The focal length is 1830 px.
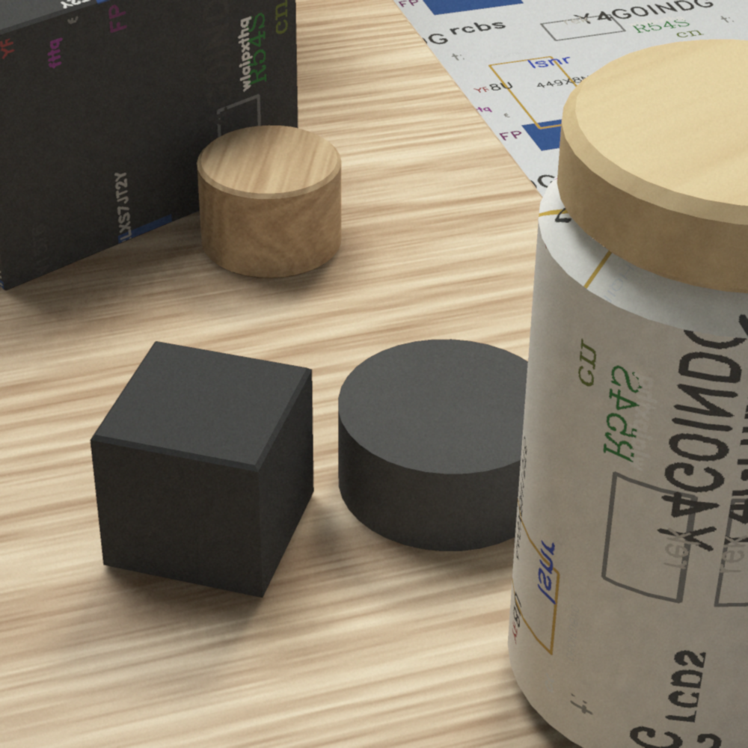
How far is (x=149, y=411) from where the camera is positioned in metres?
0.366

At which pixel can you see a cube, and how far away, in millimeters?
(205, 467), 356 millimeters

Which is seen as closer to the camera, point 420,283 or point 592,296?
point 592,296

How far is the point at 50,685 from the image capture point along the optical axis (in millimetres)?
354

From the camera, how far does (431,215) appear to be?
494 millimetres

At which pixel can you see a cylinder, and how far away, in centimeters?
(270, 201), 45.4 centimeters

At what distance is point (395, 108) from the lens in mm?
542

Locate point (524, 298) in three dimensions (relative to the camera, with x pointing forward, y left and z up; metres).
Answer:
(0.462, -0.038, 0.019)

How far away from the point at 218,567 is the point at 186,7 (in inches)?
6.23

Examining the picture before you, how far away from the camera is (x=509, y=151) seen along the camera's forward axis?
174.0 centimetres

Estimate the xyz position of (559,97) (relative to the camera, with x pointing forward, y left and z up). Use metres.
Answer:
(1.828, -0.186, 0.276)

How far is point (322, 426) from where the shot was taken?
0.419 metres

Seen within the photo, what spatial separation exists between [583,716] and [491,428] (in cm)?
7.5

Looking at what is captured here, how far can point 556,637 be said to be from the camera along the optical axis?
326 millimetres

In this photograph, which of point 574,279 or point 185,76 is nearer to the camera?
point 574,279

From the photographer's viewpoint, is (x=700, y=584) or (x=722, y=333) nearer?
(x=722, y=333)

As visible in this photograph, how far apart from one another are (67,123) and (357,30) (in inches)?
6.26

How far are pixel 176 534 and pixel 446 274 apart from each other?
0.131m

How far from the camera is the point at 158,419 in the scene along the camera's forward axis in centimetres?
36.4
